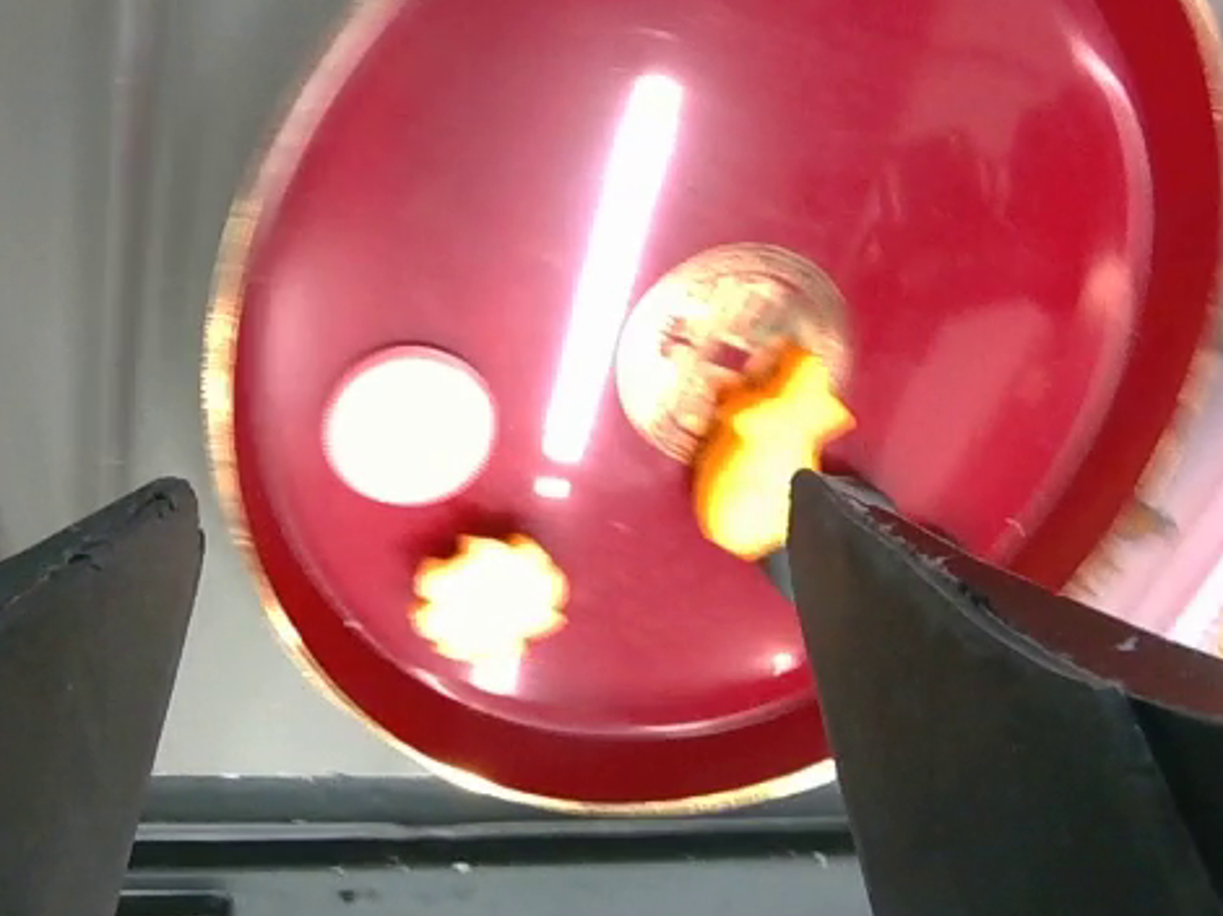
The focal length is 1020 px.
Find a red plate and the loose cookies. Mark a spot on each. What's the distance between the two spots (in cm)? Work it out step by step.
Red plate: at (990, 84), depth: about 28.8 cm
Loose cookies: at (409, 425), depth: about 27.8 cm
Difference in the image plane: about 19.1 cm
Depth difference = 28.8 - 27.8 = 1.0 cm
Total distance = sqrt(difference in the image plane^2 + depth difference^2) = sqrt(19.1^2 + 1.0^2) = 19.1 cm
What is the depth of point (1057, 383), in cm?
33.5
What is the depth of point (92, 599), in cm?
11.1
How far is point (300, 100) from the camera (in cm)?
22.5
